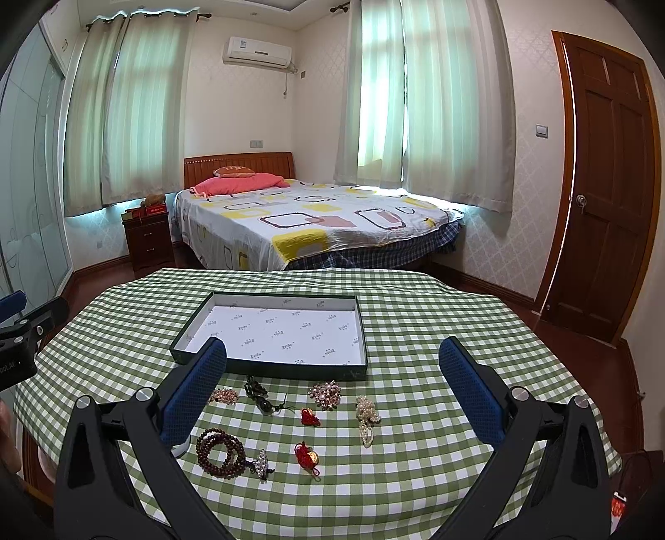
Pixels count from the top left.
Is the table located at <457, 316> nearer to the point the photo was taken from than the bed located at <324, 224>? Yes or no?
yes

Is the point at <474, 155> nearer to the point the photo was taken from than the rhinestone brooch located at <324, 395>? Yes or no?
no

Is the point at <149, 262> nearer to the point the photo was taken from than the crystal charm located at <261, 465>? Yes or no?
no

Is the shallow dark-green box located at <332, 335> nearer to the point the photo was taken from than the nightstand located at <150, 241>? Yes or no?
yes

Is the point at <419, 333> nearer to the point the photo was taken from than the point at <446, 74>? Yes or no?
yes

